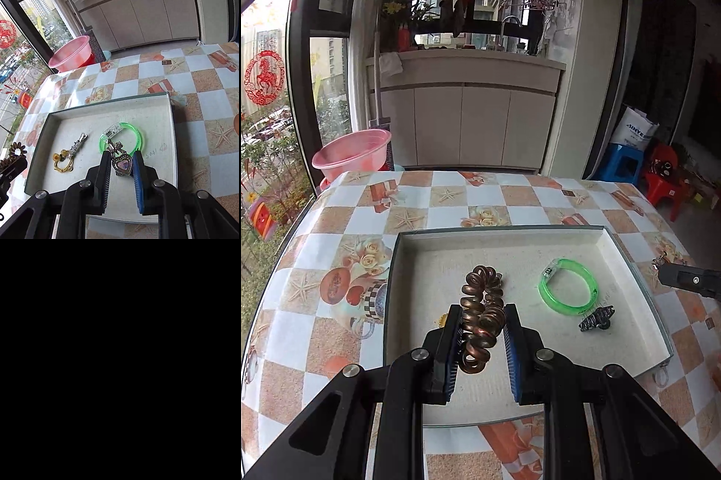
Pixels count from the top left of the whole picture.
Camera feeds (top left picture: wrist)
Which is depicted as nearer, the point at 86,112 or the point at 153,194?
the point at 153,194

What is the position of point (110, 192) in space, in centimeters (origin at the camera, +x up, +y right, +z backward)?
(-11.9, -1.5, -21.5)

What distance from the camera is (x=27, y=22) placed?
79.4 centimetres

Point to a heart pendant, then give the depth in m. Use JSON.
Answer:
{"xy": [123, 164], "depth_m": 0.126}

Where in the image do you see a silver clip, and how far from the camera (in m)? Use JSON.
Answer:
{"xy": [79, 144], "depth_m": 0.282}

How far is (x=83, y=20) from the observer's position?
3.864ft

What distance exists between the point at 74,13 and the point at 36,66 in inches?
26.35

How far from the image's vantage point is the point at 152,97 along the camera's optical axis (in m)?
0.261

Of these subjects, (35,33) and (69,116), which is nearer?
(69,116)

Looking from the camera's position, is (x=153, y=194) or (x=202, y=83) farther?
(x=202, y=83)

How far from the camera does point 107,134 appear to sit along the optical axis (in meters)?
0.263

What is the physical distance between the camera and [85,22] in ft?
3.947

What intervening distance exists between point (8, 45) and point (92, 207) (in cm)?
120.2

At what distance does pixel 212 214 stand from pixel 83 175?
23.5 cm

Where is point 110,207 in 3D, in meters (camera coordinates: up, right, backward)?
(-0.139, -0.014, -0.201)

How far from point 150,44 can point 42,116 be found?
138.6 centimetres

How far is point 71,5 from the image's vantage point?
99.0cm

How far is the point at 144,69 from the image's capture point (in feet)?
1.171

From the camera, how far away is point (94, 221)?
19.6 centimetres

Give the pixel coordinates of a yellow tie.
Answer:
(63,162)
